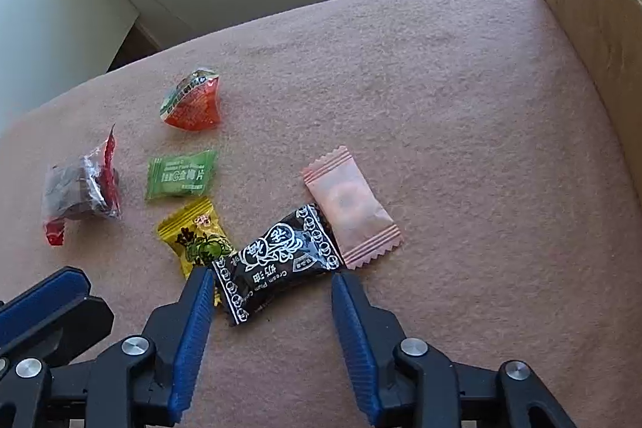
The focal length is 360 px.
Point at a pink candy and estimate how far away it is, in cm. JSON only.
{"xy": [351, 212], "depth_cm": 13.0}
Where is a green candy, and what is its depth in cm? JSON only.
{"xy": [181, 174], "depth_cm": 17.9}
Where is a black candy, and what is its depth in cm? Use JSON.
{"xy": [281, 259], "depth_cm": 13.0}
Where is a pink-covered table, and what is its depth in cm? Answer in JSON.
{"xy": [472, 110], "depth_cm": 12.8}
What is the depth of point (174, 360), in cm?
7.6
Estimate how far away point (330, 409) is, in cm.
10.4
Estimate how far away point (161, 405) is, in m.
0.065
